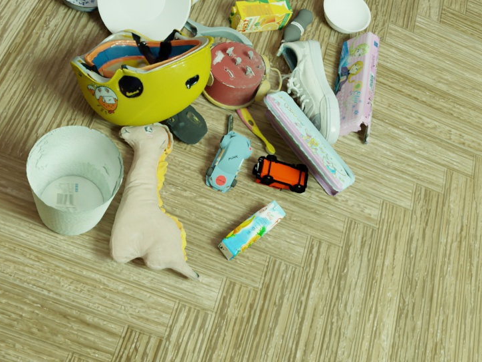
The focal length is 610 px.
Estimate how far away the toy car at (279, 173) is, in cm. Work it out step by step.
Edge pixels: (254, 165), (307, 181)
Physical span ≈ 10.1 cm
Apparent span = √((307 - 254)² + (181 - 165)²) = 55 px
Distance from the camera = focal length × physical span / apparent span = 610 × 10.1 / 55 = 112.0 cm
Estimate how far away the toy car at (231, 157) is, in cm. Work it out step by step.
Edge pixels: (241, 134), (215, 190)
Physical span ≈ 10.8 cm
Apparent span = √((241 - 215)² + (190 - 134)²) = 62 px
Distance from the camera = focal length × physical span / apparent span = 610 × 10.8 / 62 = 106.3 cm
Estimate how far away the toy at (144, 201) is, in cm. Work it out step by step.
Edge pixels: (128, 126), (155, 269)
Physical span ≈ 24.5 cm
Apparent span = √((155 - 128)² + (269 - 126)²) = 146 px
Distance from the camera = focal length × physical span / apparent span = 610 × 24.5 / 146 = 102.4 cm
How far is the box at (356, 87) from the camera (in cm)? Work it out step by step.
Edge pixels: (360, 34), (349, 133)
Physical span ≈ 20.3 cm
Apparent span = √((360 - 349)² + (133 - 34)²) = 100 px
Distance from the camera = focal length × physical span / apparent span = 610 × 20.3 / 100 = 123.8 cm
